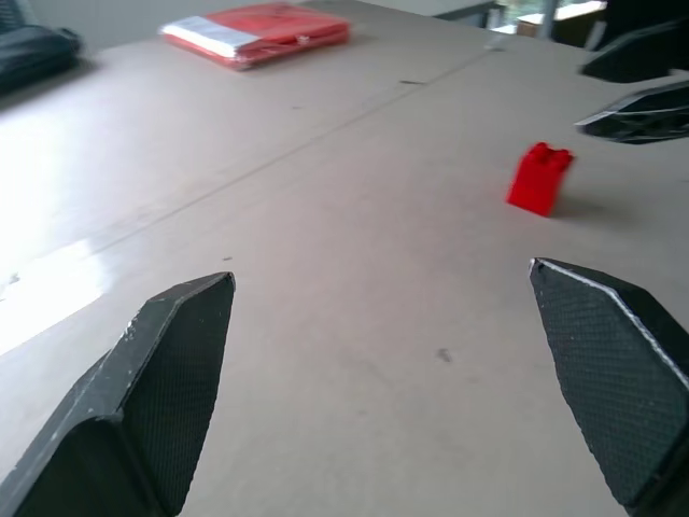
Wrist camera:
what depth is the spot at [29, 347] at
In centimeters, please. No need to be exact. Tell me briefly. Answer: From where the picture was taken, the spot at [29, 347] is about 22 centimeters away.
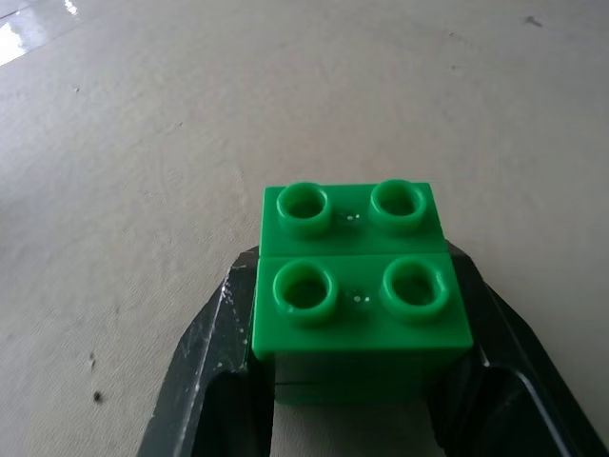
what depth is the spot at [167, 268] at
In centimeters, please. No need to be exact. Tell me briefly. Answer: From where the picture was taken, the spot at [167, 268] is about 10 centimeters away.
